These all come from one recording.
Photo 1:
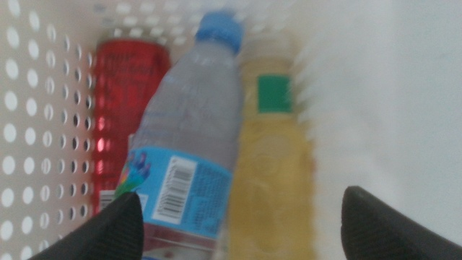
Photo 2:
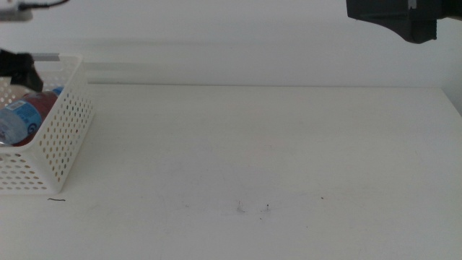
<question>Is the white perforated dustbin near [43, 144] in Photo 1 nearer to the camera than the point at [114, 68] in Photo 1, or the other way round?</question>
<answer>The white perforated dustbin near [43, 144] in Photo 1</answer>
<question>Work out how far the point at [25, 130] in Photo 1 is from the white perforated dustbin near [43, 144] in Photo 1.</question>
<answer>2.1 cm</answer>
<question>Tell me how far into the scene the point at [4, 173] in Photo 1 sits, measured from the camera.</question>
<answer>16.9 cm</answer>
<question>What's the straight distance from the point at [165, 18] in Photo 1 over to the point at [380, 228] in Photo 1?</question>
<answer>21.6 cm</answer>
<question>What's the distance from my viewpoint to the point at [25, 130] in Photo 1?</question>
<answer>18.5 cm</answer>
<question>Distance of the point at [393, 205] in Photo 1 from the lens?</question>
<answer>29.1 cm</answer>
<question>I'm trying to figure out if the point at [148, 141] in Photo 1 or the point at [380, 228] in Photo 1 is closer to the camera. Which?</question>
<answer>The point at [380, 228] in Photo 1</answer>
